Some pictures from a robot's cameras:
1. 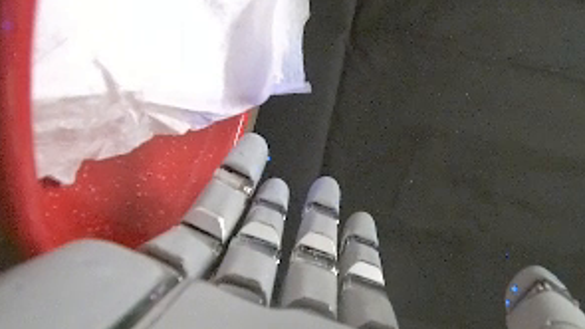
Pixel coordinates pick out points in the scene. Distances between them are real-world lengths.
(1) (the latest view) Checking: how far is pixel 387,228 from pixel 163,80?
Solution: 370 millimetres
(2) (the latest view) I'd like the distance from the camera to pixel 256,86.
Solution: 206 millimetres
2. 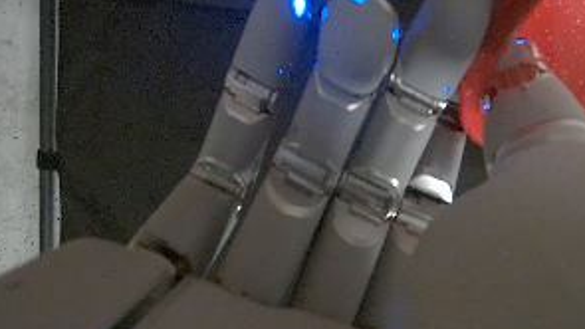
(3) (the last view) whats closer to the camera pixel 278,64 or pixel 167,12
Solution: pixel 278,64
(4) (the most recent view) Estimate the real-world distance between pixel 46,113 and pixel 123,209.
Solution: 165 millimetres
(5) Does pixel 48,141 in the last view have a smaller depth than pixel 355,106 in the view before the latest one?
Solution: no
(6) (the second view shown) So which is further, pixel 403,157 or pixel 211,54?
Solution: pixel 211,54
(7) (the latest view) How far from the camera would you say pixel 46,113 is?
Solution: 674 millimetres
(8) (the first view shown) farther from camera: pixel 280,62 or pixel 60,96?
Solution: pixel 280,62
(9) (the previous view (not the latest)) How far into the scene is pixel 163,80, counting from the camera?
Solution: 164 millimetres
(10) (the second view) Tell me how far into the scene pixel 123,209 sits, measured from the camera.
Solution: 645 millimetres
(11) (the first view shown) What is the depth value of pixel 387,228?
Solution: 488 millimetres
